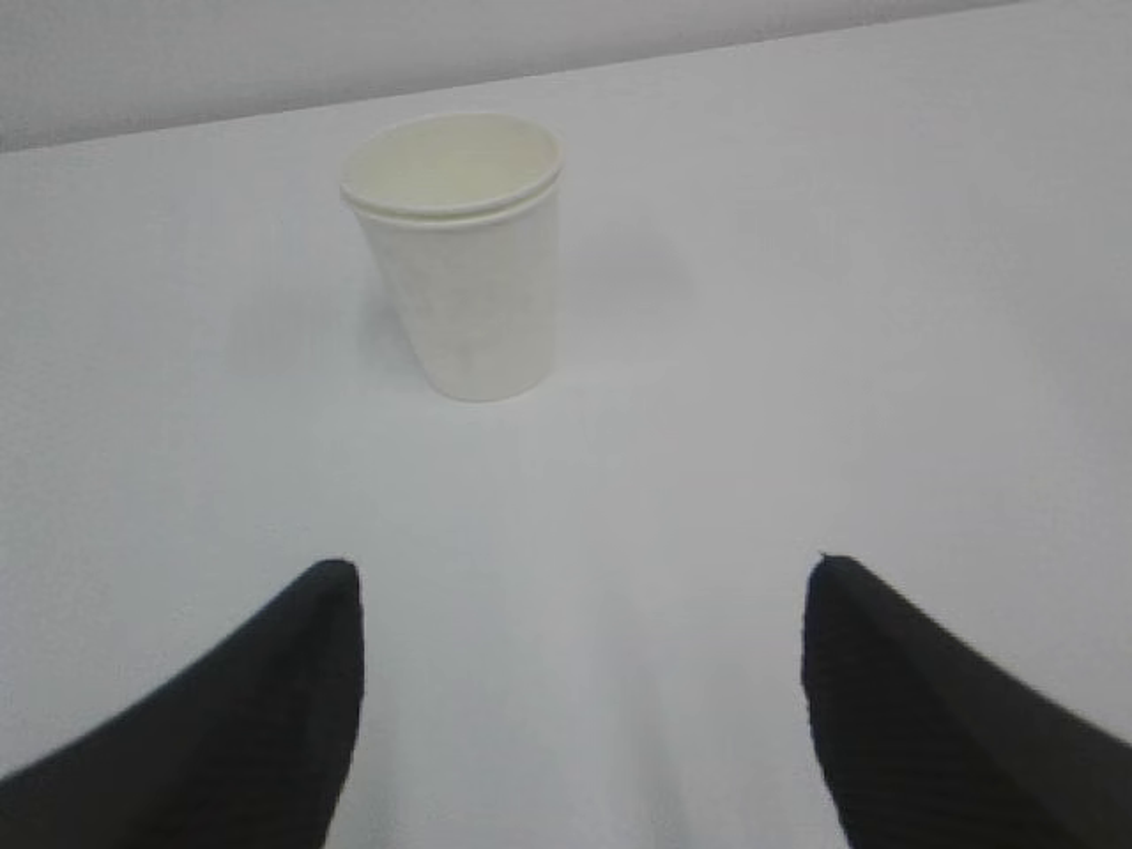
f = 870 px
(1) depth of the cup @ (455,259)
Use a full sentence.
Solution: The camera is separated from the cup @ (455,259) by 28 centimetres.
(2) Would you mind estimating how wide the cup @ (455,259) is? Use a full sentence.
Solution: Measured across, the cup @ (455,259) comes to 6 centimetres.
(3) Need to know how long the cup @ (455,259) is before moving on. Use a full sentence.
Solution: Measured end to end, the cup @ (455,259) is approximately 10 centimetres.
